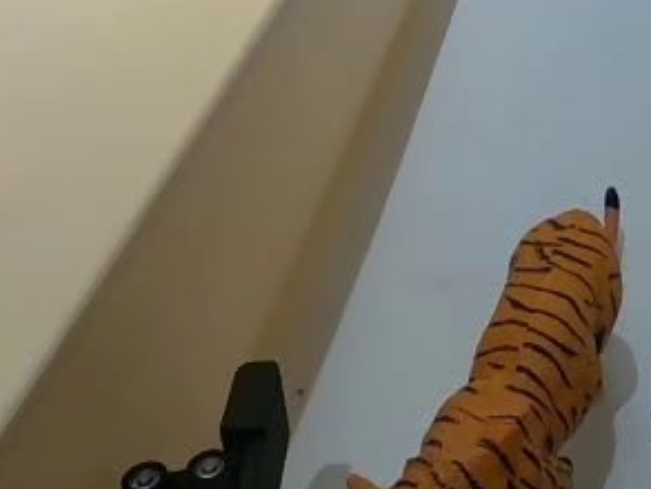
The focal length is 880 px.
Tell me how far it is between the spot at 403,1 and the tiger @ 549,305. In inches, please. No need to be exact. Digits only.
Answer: 7
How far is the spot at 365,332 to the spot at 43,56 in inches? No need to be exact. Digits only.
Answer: 7
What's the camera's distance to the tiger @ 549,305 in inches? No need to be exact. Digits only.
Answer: 6
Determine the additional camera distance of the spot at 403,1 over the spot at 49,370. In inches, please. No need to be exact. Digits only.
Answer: 7
